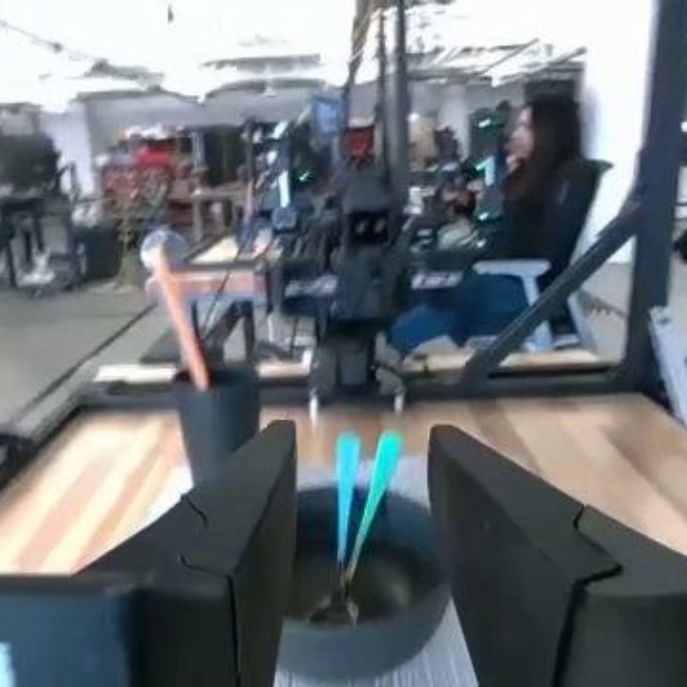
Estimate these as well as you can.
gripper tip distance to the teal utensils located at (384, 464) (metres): 0.352
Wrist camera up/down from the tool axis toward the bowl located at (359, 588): down
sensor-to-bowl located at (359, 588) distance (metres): 0.435
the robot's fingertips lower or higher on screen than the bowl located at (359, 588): higher
